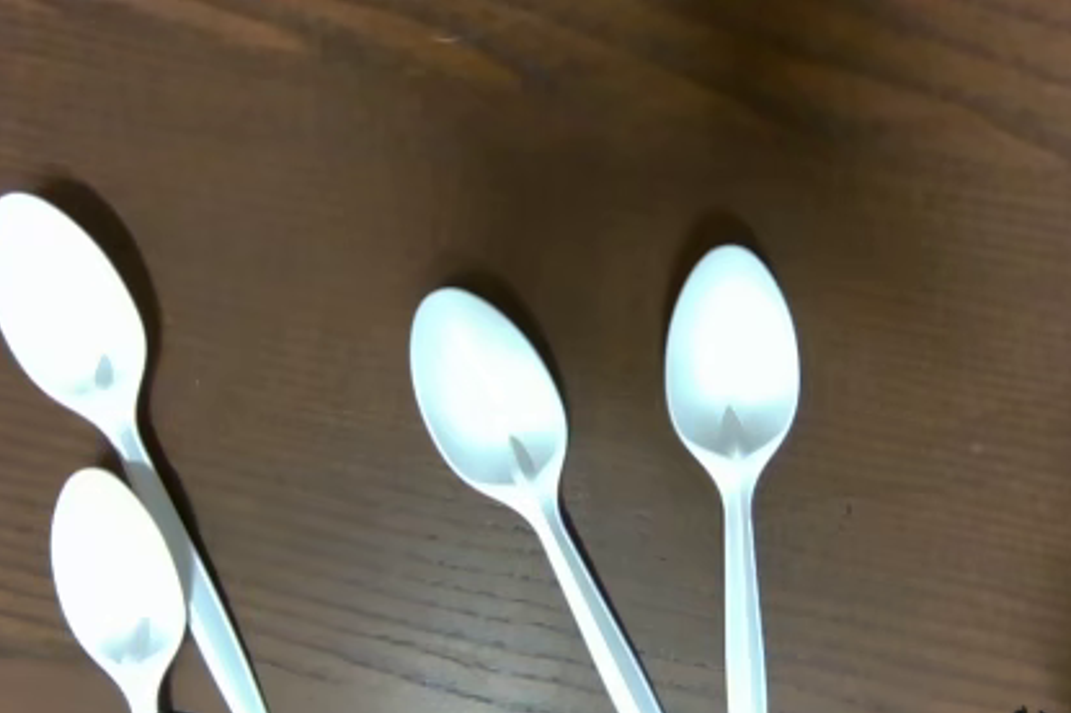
* **approx. length of the white spoon located at [112, 561]:** 2.6 in
